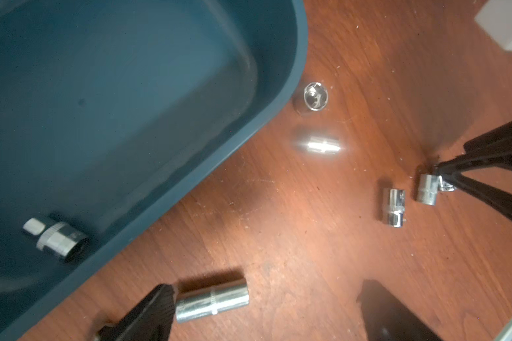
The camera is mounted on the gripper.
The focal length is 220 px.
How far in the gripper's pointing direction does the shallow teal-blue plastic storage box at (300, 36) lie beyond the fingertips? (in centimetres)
approximately 5.8 cm
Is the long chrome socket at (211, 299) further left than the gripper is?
yes
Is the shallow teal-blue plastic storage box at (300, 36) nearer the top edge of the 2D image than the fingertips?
yes
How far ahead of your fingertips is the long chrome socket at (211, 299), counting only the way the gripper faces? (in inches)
approximately 1.2 in
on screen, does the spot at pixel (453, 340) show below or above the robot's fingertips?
below
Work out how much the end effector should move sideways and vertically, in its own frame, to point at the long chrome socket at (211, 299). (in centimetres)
3.9 cm to the left, 5.6 cm down
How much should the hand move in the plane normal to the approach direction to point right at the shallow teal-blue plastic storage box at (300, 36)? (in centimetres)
1.4 cm to the right, 9.0 cm up
